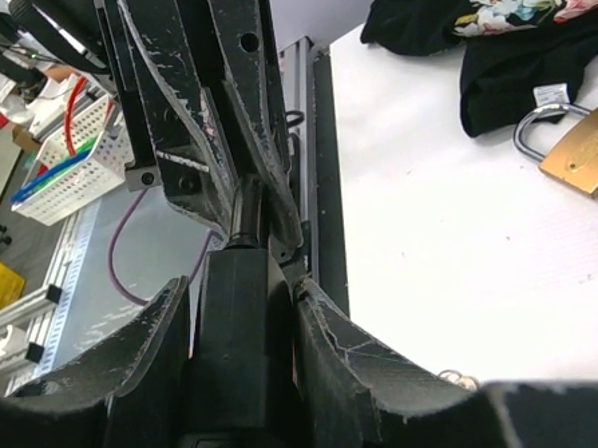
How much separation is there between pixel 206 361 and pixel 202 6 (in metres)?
0.15

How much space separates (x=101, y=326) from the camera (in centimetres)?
72.3

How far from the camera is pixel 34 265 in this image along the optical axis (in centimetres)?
308.7

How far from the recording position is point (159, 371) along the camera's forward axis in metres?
0.08

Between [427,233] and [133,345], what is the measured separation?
0.42m

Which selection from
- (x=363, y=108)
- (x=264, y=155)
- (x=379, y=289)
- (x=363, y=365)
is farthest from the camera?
(x=363, y=108)

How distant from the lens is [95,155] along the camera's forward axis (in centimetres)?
86.9

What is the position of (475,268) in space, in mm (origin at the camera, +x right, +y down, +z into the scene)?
(142, 36, 436)

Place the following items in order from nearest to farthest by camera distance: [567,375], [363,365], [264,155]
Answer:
[363,365] → [264,155] → [567,375]

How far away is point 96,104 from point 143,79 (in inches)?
35.99

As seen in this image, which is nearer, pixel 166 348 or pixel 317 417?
pixel 317 417

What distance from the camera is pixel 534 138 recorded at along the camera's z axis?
0.47 m

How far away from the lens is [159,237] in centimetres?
76.0

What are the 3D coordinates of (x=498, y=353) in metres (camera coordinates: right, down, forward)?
(0.143, 0.094, 0.390)

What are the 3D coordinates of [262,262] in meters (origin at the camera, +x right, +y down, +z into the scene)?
(-0.009, 0.010, 0.134)

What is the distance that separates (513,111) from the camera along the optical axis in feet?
1.56

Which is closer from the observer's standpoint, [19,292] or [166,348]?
[166,348]

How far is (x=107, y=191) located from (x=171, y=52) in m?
0.83

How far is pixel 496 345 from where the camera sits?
0.39m

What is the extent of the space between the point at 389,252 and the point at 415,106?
0.585 feet

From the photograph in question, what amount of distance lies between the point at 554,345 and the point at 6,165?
192.56 inches

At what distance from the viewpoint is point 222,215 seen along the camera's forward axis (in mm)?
195

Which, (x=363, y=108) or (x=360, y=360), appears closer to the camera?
(x=360, y=360)
